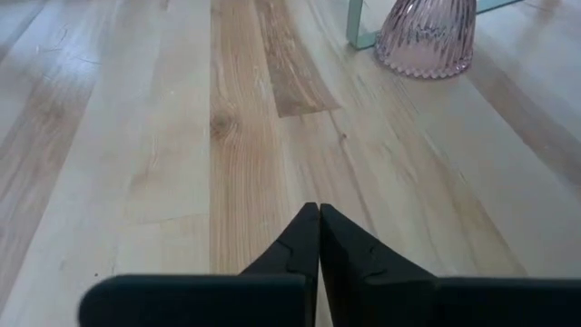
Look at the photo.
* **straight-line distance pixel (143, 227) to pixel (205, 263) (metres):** 0.039
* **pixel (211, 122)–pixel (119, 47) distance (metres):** 0.138
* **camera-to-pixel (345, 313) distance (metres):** 0.071
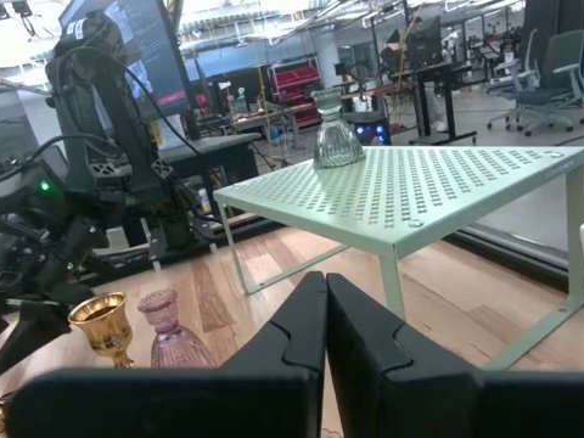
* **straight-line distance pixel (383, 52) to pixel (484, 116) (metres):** 1.614
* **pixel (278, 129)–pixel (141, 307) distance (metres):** 4.469
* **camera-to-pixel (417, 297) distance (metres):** 0.447
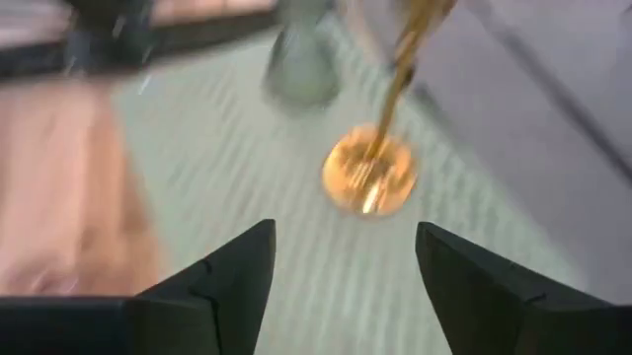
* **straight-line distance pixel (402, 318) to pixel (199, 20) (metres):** 0.553
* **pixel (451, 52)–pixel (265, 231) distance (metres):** 2.129
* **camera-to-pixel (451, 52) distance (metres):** 1.901
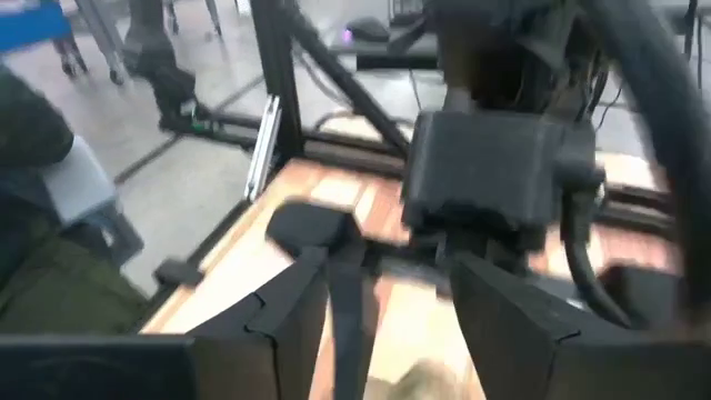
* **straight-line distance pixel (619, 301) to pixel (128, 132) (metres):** 2.468
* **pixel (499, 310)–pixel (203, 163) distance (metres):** 1.955
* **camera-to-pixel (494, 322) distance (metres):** 0.077
